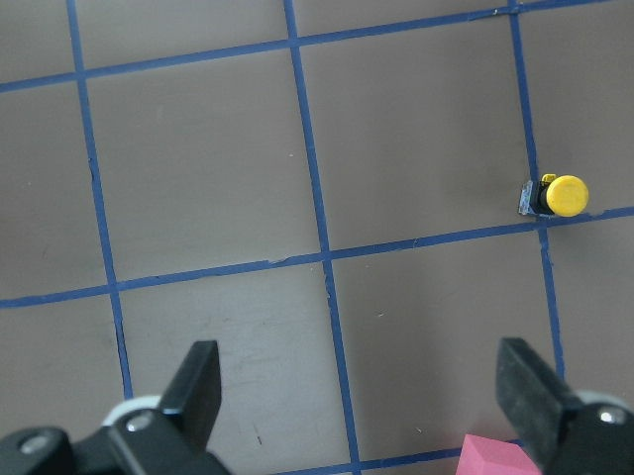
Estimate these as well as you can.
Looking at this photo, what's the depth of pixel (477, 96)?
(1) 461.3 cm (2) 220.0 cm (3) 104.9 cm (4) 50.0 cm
4
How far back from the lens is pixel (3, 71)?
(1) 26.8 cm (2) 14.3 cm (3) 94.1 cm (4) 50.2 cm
4
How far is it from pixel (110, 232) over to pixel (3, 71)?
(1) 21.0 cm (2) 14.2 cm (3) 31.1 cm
1
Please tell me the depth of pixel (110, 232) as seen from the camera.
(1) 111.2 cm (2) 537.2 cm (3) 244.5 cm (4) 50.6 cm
4
